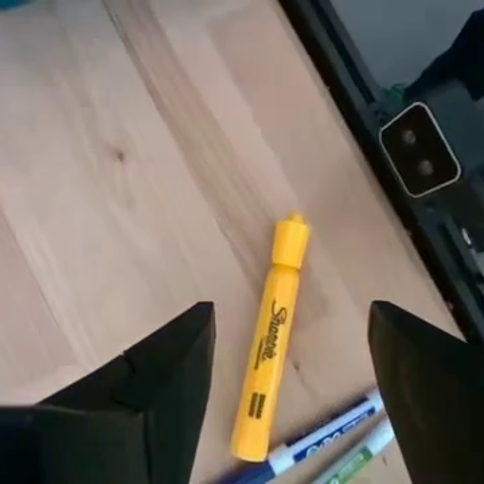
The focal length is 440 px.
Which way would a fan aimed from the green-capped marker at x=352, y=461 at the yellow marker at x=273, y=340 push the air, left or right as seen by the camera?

left

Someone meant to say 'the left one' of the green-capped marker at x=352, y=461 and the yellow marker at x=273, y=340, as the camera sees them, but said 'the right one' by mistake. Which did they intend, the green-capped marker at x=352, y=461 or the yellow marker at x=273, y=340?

the yellow marker

